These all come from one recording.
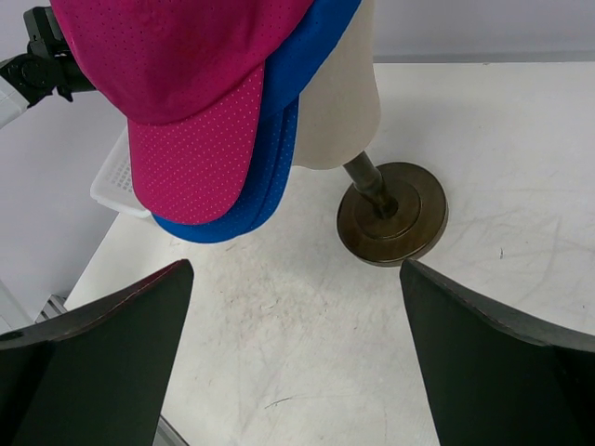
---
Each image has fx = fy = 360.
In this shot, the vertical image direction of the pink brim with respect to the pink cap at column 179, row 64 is down.
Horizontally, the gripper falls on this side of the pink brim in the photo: right
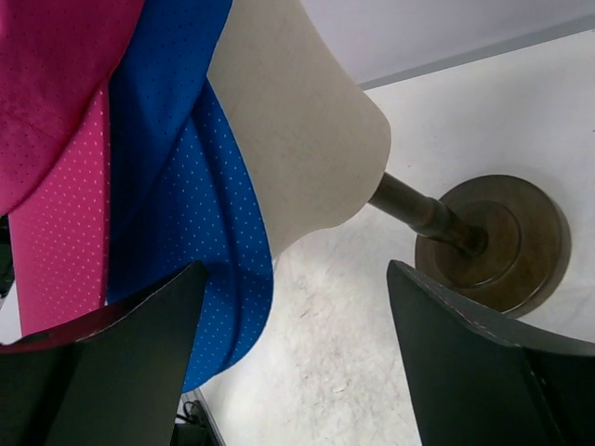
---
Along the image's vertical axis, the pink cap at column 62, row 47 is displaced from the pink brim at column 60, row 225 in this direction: up.
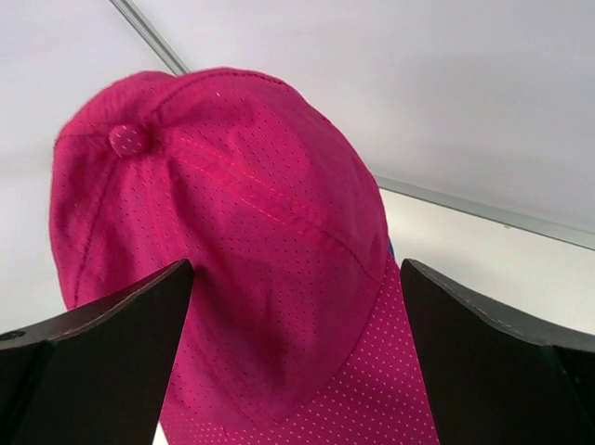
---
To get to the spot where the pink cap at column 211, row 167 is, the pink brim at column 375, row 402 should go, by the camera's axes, 2.9 inches left, 4.3 inches up and 0.9 inches back.
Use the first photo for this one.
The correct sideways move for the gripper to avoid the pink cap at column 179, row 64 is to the right.
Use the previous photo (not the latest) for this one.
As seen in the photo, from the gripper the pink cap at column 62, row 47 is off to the left.
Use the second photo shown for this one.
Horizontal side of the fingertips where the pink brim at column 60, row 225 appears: left
